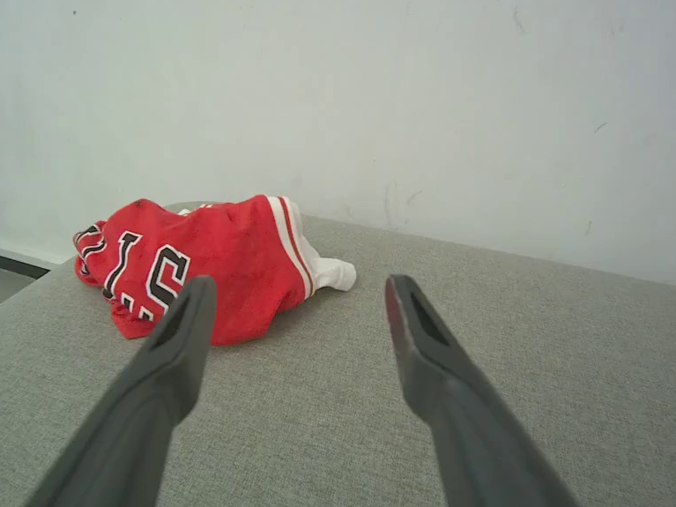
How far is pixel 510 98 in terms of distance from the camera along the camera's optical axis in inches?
20.81

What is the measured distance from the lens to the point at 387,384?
0.29 meters

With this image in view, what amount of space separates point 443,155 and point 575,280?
0.789 ft

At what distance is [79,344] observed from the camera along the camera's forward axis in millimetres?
320

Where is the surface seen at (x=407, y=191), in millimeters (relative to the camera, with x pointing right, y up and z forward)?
(100, 89, 633)

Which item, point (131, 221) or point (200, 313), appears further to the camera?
point (131, 221)

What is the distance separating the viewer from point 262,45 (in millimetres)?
584

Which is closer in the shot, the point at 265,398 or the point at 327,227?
the point at 265,398

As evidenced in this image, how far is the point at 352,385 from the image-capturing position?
0.942 feet

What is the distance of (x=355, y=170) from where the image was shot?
0.64 metres

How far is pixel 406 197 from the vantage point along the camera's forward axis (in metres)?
0.64

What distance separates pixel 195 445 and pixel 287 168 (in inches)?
19.14

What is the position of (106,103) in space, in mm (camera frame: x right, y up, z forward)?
(-396, 255, 709)

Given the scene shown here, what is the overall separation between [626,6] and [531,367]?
40.5cm

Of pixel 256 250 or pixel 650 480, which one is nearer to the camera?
pixel 650 480

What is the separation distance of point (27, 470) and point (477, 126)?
554mm

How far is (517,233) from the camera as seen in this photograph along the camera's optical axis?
0.61m

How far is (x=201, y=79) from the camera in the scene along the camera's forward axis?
636mm

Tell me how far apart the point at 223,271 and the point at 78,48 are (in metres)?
0.61

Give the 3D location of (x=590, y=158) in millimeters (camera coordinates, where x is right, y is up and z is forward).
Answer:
(308, 116, 536)

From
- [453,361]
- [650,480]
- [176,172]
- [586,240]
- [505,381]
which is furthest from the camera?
[176,172]

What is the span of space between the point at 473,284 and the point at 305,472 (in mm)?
232

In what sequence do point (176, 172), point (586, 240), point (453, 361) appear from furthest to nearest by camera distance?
point (176, 172) > point (586, 240) > point (453, 361)
